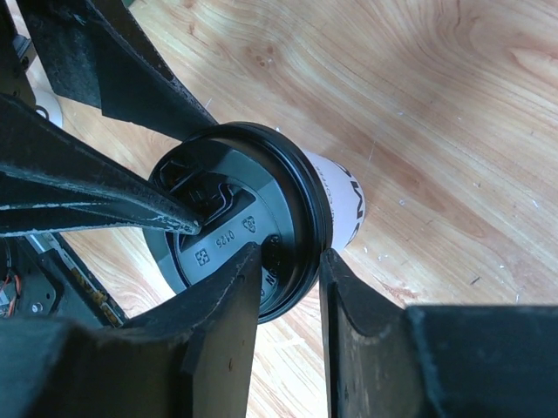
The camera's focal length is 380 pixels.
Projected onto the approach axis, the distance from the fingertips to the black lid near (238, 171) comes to 2 cm.
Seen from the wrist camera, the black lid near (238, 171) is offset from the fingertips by 2 cm to the left.
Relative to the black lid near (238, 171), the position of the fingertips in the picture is lower.
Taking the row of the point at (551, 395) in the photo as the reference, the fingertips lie above it.
